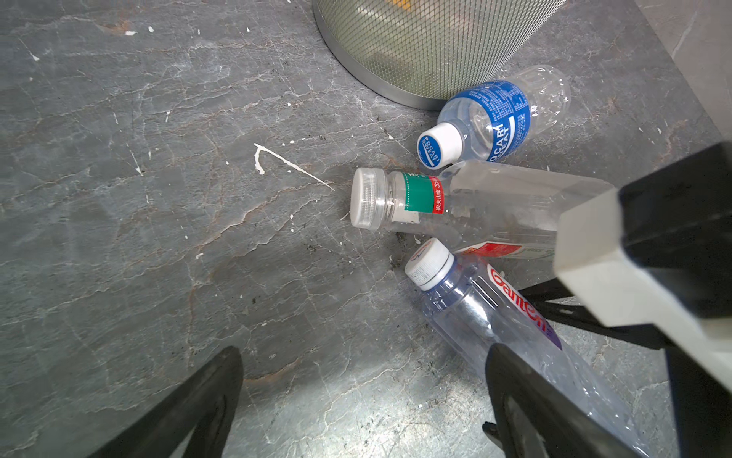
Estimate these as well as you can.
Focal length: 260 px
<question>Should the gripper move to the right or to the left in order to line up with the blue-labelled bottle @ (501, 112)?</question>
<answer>right</answer>
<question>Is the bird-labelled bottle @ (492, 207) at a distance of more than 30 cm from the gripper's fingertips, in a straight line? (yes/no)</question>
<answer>No.</answer>
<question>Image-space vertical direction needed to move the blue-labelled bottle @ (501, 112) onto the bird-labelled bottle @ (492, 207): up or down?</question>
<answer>down</answer>
